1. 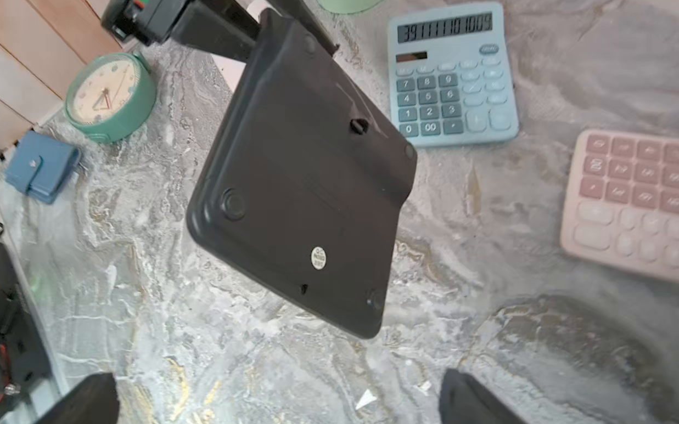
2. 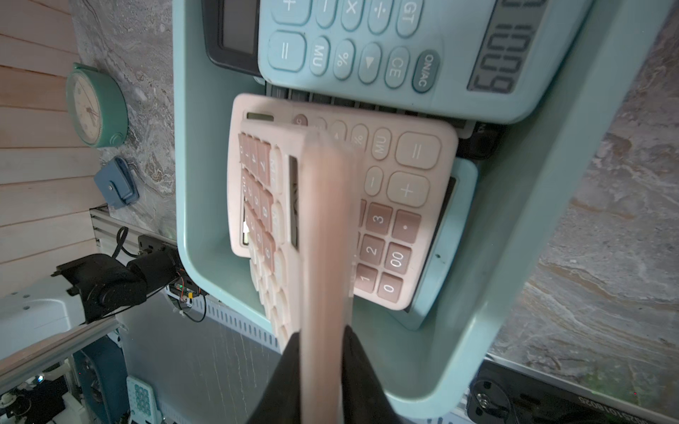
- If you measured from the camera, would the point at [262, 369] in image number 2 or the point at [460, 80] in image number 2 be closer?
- The point at [460, 80] in image number 2.
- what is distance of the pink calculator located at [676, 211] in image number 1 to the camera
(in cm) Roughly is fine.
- 34cm.
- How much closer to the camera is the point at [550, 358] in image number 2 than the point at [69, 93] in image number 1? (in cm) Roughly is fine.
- 24cm.
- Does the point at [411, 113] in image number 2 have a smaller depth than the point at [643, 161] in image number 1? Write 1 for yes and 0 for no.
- 1
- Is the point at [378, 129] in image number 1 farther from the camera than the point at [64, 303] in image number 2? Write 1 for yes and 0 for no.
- 0
